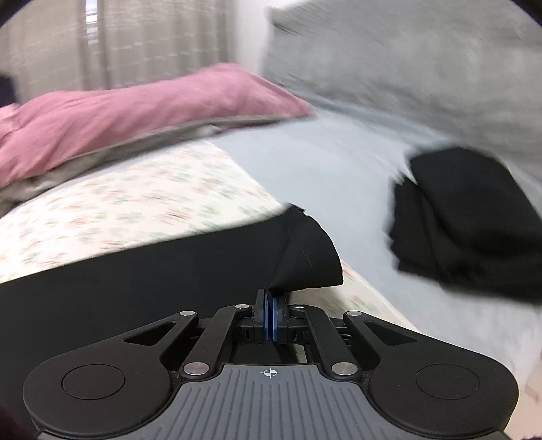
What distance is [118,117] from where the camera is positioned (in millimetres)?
551

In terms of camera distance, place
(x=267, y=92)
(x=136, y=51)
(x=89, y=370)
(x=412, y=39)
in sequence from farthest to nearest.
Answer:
(x=136, y=51) → (x=267, y=92) → (x=412, y=39) → (x=89, y=370)

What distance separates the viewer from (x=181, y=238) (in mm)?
325

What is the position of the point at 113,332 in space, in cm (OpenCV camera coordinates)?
(-16.6, 10.3, 20.5)

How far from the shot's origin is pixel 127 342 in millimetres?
63

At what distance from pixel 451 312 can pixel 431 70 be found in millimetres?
667

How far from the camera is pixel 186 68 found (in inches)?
68.85

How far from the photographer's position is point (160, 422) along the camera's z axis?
0.037 meters

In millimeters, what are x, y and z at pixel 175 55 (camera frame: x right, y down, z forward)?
(-852, -1527, 1648)

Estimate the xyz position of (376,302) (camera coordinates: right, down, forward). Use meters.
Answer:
(0.110, 0.075, 0.249)

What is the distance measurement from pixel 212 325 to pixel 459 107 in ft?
2.445

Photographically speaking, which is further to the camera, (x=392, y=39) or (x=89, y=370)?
(x=392, y=39)

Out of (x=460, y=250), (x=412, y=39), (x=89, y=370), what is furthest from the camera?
(x=412, y=39)

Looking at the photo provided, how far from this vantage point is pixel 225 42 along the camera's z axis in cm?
178.1

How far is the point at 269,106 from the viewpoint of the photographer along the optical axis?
74.6 cm

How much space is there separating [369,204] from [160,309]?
347mm

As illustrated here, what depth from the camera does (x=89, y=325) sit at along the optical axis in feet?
0.679

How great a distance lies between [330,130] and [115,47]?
2.030 m

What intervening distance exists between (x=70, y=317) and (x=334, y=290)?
0.314 m

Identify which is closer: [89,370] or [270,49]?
[89,370]

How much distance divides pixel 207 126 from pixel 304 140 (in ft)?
0.948

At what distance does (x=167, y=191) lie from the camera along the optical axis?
1.440 ft
